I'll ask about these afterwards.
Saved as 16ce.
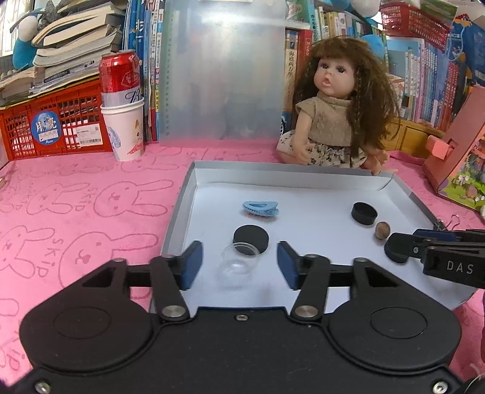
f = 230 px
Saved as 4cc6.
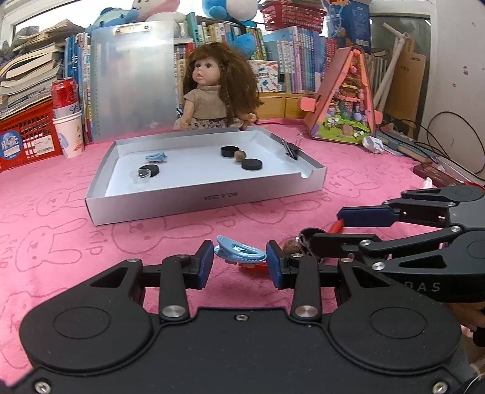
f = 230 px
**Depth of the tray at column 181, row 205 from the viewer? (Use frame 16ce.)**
The camera is 21.5 cm from the tray at column 181, row 205.

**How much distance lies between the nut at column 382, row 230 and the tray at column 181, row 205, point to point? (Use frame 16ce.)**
About 21.6 cm.

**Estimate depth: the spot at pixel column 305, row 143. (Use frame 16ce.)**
32.9 cm.

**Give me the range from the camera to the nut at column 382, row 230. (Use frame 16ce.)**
That's 21.4 cm.

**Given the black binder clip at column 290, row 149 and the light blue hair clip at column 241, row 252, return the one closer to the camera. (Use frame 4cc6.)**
That would be the light blue hair clip.

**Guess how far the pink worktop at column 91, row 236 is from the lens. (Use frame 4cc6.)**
20.1 cm, roughly.

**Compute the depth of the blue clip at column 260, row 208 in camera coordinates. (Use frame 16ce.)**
Roughly 23.8 cm.

